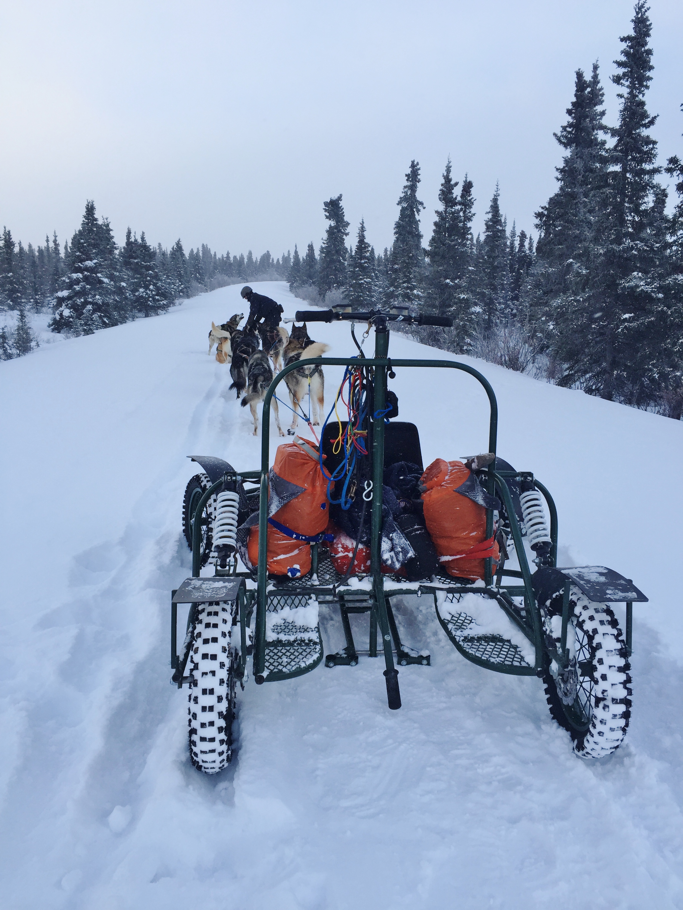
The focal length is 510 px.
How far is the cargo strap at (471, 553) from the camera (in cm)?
291.4
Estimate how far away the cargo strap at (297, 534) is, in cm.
288.1
